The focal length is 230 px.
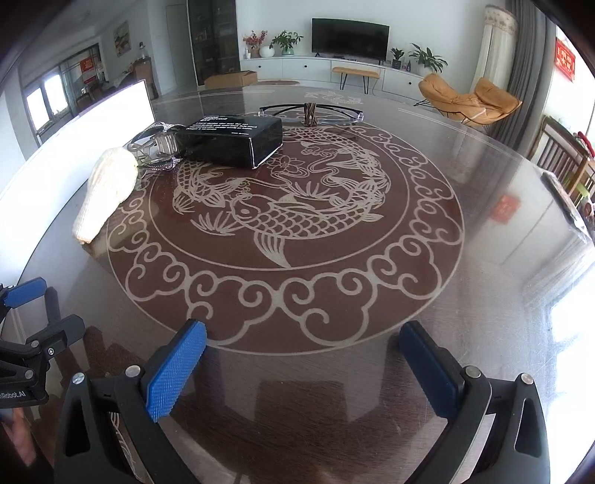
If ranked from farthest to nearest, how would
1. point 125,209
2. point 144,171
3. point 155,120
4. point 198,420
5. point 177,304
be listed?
point 155,120
point 144,171
point 125,209
point 177,304
point 198,420

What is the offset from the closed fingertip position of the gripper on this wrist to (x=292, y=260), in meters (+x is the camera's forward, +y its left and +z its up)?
(0.009, 0.006, 0.034)

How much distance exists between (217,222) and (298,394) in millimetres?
125

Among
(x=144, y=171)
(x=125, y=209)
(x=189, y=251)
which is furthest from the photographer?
(x=144, y=171)

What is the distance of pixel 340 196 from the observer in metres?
0.173

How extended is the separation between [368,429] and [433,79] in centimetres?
227.6

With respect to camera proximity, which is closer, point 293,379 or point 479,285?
point 293,379

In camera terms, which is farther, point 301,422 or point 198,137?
point 198,137

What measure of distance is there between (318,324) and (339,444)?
0.210ft

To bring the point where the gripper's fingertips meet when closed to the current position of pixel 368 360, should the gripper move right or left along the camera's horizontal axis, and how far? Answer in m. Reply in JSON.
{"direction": "right", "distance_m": 0.032}

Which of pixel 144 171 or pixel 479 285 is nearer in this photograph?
pixel 479 285

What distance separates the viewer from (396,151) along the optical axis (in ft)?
0.740

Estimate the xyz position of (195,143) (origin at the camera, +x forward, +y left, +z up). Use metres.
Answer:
(0.191, 0.105, 0.111)

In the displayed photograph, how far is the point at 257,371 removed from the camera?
10.0cm

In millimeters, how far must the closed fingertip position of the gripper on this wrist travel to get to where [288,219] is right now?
69

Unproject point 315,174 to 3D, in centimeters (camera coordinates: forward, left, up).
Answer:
(19.1, -1.3, 7.1)

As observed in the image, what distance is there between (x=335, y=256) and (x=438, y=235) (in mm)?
86

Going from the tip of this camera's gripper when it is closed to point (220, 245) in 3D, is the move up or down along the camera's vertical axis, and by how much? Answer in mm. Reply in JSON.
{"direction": "up", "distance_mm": 43}

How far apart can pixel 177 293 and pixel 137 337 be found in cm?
3.9

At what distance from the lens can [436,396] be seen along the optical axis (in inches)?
2.49

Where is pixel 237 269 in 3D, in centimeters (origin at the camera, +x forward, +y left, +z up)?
(13.4, 3.8, -0.8)

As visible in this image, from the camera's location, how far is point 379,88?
1.927m

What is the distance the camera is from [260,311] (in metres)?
0.119

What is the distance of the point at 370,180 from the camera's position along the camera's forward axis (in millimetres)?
188

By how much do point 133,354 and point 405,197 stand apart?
9.00 inches

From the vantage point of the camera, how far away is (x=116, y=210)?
17.3 centimetres

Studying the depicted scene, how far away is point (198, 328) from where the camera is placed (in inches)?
3.91
